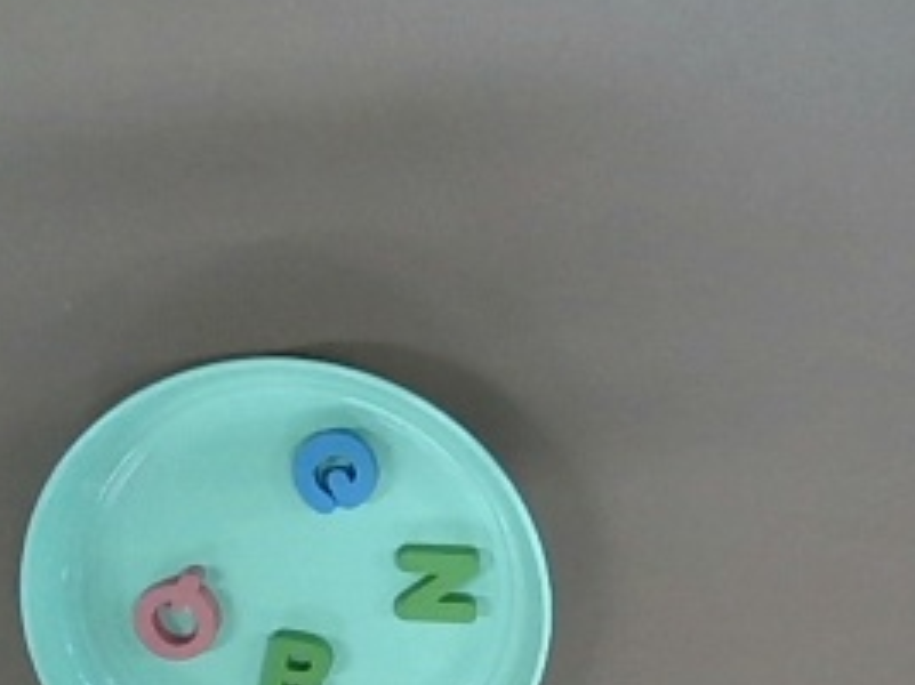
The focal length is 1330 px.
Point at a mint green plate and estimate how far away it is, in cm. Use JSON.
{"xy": [173, 481], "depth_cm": 50.3}
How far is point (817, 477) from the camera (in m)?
0.512
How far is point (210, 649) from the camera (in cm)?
52.0
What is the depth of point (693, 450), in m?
0.508
